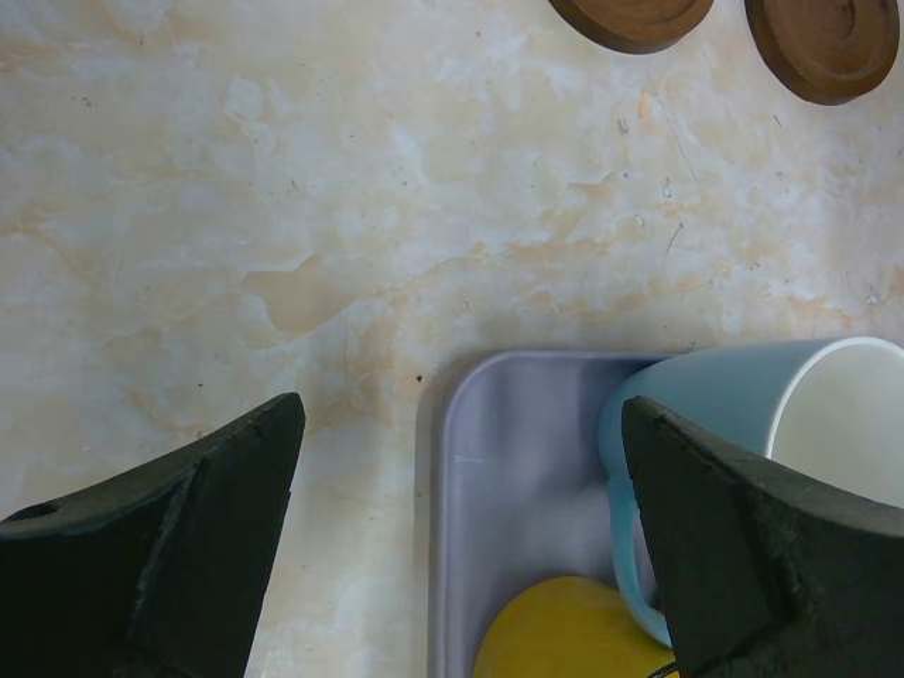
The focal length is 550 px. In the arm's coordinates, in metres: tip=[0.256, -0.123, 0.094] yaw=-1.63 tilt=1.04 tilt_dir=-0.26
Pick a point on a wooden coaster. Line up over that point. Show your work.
Wooden coaster: at (829, 50)
Where the gripper would land: (401, 411)
Gap right in the picture ≈ 0.240 m
Gap up in the picture ≈ 0.204 m
Picture right, in the arm's axes = (cos(yaw), sin(yaw)) = (cos(-1.63), sin(-1.63)) = (-0.059, -0.998)
Picture up, in the arm's axes = (-sin(yaw), cos(yaw)) = (0.998, -0.059)
Move = gap right × picture right + gap up × picture up = 0.240 × (-0.059, -0.998) + 0.204 × (0.998, -0.059) = (0.189, -0.252) m
Target = tip + move = (0.256, -0.123) + (0.189, -0.252) = (0.445, -0.375) m
Distance to move = √(0.189² + (-0.252)²) = 0.315 m
Lined up to begin with (within 0.02 m)? 0.315 ≥ 0.02, so no
